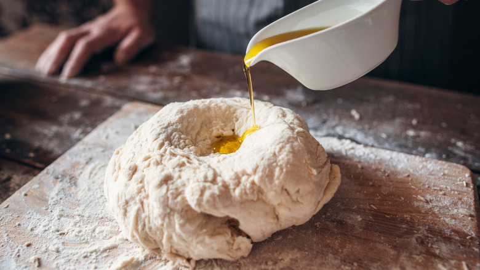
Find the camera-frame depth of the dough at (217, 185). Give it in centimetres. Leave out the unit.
48.2
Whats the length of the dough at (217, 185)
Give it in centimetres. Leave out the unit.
23.0
